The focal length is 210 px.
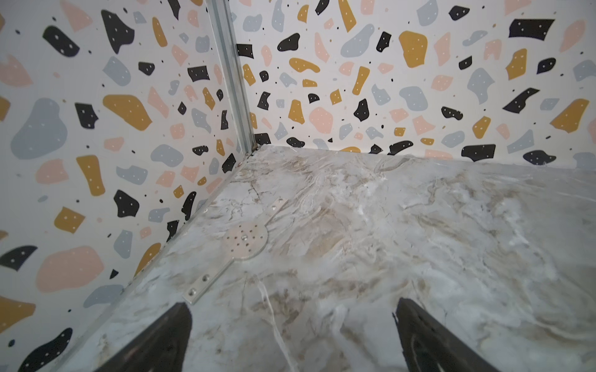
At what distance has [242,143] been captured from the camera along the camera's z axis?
564 mm

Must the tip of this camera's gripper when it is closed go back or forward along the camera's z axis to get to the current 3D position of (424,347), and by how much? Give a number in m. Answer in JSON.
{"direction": "back", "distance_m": 0.019}

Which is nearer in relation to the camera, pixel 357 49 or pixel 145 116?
pixel 145 116

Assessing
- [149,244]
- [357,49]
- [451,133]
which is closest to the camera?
[149,244]

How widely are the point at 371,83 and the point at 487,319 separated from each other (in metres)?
0.395

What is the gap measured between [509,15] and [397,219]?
34.1 centimetres

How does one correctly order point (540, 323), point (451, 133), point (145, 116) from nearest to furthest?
point (540, 323) → point (145, 116) → point (451, 133)

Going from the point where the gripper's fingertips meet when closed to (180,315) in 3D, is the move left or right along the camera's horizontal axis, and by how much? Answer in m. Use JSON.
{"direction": "left", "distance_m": 0.046}

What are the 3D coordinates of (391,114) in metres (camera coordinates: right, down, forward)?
(0.208, -0.162, 0.444)

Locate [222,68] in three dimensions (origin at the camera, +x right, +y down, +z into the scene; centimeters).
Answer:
(-15.9, -26.5, 46.4)

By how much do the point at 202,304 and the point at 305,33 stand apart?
0.464 metres

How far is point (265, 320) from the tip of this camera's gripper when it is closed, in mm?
151

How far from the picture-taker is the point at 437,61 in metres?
0.376

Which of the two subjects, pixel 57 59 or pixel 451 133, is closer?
pixel 57 59

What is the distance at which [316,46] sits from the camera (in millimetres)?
415

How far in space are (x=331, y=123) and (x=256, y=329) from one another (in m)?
0.418

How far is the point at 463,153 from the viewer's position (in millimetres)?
444

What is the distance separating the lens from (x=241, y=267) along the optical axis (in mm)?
276

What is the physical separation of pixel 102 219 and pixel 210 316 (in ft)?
0.659

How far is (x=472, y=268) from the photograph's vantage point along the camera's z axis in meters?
0.246

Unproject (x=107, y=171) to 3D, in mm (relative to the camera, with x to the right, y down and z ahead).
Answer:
(-253, -31, 284)

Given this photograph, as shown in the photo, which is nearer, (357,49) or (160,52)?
(160,52)

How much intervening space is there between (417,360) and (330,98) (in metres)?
0.463

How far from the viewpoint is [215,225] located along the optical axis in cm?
33.7

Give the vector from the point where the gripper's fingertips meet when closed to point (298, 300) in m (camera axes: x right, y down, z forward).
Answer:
(0.006, 0.059, 0.141)

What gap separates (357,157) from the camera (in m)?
0.460

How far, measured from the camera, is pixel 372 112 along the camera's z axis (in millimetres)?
453
